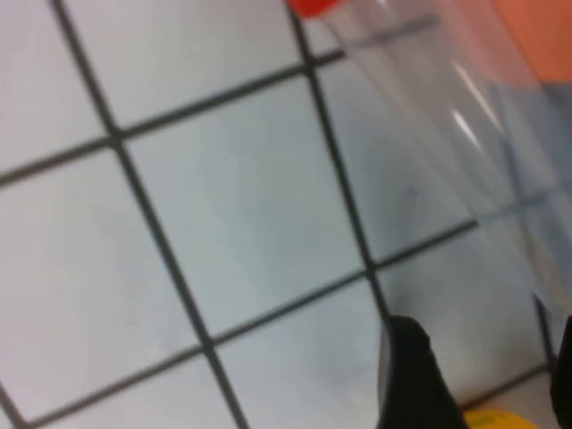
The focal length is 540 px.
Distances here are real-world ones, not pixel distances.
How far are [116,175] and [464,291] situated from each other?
8.7cm

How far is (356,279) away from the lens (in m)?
0.125

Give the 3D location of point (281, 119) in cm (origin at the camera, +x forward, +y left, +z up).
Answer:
(11.1, 0.1, 2.0)

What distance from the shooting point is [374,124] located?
0.117 metres

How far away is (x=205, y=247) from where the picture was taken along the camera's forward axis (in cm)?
11.3

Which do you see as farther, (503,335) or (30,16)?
(503,335)

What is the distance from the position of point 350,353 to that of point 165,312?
0.148ft

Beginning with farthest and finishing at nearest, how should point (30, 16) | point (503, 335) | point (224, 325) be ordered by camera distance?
point (503, 335), point (224, 325), point (30, 16)

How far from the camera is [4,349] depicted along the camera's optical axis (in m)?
0.106

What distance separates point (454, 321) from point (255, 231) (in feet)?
0.191

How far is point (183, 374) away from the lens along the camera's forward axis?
11.8cm

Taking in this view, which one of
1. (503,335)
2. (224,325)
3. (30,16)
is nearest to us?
(30,16)

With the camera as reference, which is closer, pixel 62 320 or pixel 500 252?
pixel 62 320

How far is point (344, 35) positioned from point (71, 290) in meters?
0.074

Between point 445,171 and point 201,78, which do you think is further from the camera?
point 445,171

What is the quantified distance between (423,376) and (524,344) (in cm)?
7.3

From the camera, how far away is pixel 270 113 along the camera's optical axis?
110 millimetres

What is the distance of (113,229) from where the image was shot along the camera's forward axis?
10.6 cm

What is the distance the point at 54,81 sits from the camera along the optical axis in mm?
97

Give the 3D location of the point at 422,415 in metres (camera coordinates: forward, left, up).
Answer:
(0.075, -0.018, -0.027)

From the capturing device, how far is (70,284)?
10.6cm

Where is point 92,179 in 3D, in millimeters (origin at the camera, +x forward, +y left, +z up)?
(103, 37, 8)
